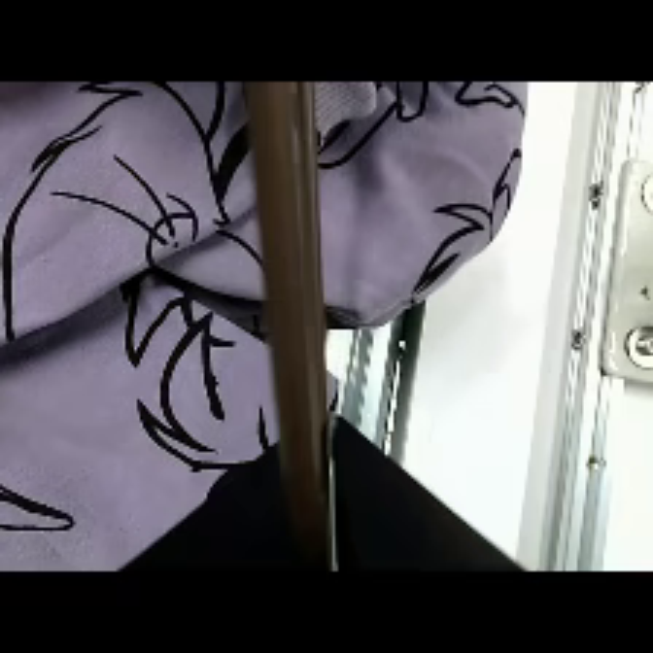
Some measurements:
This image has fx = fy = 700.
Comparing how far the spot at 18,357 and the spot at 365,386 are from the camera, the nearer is the spot at 18,357.
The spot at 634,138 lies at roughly 0.326 m from the camera.
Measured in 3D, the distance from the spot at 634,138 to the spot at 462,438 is 0.162 m.
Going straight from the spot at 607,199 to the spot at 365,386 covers 0.142 m.
